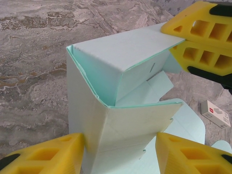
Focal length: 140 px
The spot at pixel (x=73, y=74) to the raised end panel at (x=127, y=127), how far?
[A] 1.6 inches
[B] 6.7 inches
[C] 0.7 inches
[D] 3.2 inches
A
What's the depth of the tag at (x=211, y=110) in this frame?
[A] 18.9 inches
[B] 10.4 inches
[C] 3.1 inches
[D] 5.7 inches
B
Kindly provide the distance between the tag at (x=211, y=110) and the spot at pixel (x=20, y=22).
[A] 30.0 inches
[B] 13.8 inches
B
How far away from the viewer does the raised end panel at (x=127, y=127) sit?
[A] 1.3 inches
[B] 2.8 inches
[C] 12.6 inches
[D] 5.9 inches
B
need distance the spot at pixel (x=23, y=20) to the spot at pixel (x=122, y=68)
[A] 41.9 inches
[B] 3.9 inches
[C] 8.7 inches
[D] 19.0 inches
C
